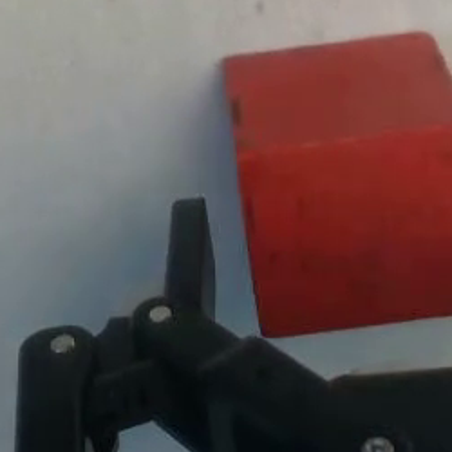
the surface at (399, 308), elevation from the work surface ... 49 mm
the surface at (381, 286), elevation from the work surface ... 49 mm
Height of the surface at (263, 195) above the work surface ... 49 mm
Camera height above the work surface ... 247 mm
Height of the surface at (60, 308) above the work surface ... 0 mm
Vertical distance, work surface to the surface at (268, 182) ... 49 mm
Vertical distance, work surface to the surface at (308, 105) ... 31 mm
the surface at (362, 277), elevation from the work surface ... 49 mm
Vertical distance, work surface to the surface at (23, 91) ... 0 mm
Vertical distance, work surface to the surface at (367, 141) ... 49 mm
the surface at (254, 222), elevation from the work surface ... 49 mm
